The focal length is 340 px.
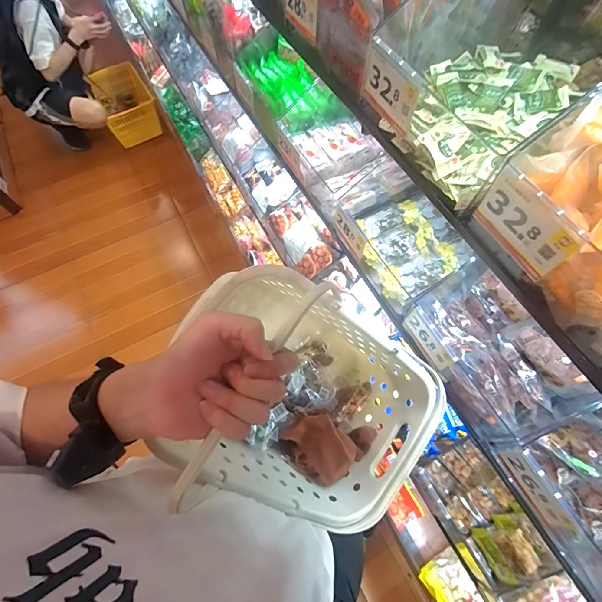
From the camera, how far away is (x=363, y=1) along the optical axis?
41.2 centimetres

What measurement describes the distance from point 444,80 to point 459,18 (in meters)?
0.088

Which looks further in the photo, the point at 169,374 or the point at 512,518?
the point at 512,518

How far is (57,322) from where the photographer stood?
1844 millimetres

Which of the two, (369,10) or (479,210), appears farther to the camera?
(369,10)

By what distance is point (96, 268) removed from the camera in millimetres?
1822

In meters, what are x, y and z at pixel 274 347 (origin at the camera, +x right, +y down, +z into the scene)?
(-0.021, 0.037, 0.266)

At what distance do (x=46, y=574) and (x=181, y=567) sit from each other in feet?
0.280

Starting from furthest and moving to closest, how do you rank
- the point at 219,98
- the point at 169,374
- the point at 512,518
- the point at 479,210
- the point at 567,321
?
the point at 219,98
the point at 512,518
the point at 479,210
the point at 567,321
the point at 169,374

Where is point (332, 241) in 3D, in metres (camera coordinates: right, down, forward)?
(0.074, -0.138, 0.783)

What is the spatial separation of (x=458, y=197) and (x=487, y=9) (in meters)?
0.307

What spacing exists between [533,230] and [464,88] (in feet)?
0.874

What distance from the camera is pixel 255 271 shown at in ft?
1.144

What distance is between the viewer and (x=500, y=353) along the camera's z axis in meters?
0.491

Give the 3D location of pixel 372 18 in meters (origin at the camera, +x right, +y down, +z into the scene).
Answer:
(0.085, -0.336, 0.401)

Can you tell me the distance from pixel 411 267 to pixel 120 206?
2025mm

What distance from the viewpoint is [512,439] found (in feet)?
1.502

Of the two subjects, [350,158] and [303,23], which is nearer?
[303,23]

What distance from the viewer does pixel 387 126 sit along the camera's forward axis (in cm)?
43.6

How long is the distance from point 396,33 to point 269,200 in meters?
0.569

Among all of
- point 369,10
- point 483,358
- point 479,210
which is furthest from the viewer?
point 483,358

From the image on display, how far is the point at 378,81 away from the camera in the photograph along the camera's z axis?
40.5 cm

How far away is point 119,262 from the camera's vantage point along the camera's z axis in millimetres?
1830
